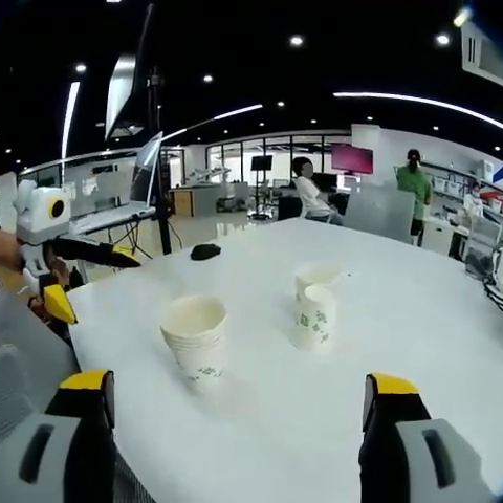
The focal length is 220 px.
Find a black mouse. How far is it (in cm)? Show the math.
Location: (202, 252)
Endpoints: (190, 253), (221, 250)
Size in the image = sqrt((221 - 190)^2 + (253 - 250)^2) = 31 px
Actual size: about 9.4 cm
Depth = focal length * actual size / size in the image = 220 * 9.4 / 31 = 66.7 cm
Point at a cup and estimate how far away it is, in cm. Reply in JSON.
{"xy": [193, 324], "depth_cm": 25.4}
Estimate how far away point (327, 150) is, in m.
4.640
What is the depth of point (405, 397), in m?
0.062
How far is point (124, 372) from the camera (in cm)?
26.4
